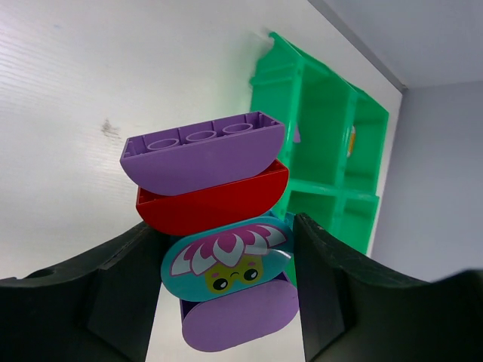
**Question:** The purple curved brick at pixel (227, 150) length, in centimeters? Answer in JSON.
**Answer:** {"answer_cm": 5.9}

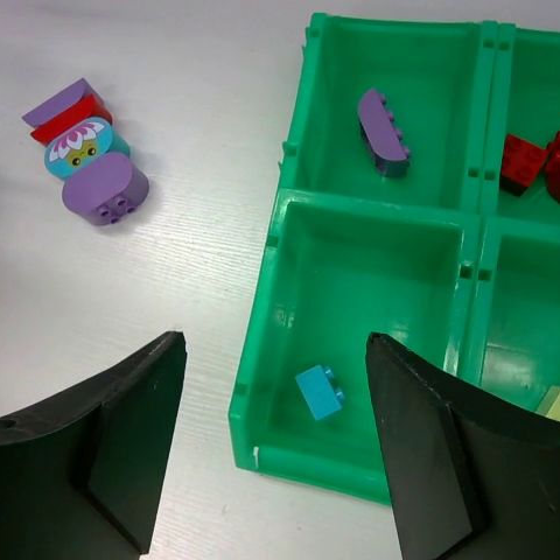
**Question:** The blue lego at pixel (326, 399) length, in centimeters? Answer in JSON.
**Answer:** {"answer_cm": 3.2}

